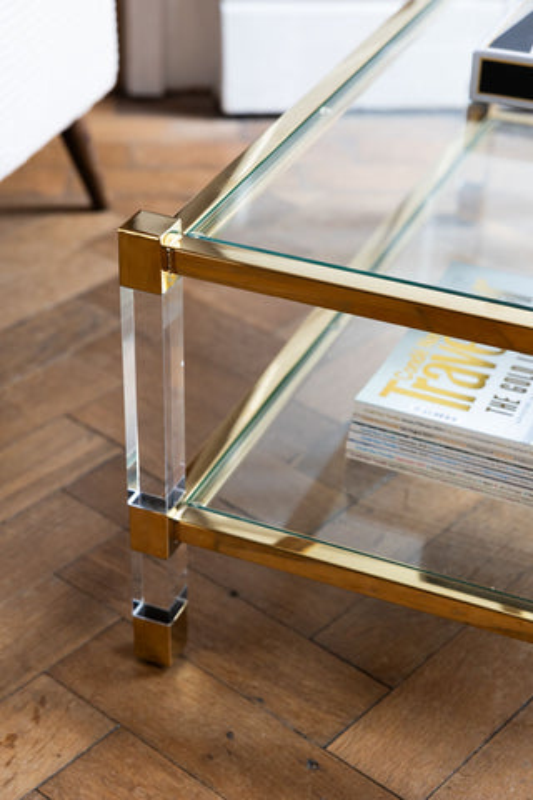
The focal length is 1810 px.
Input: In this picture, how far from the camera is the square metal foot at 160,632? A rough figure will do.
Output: 167 cm
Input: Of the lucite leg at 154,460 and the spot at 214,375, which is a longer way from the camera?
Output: The spot at 214,375
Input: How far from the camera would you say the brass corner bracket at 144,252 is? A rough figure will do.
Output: 148 cm
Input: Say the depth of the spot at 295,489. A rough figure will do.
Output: 166 cm
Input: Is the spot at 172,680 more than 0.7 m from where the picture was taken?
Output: Yep
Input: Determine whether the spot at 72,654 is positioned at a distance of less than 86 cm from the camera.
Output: Nope
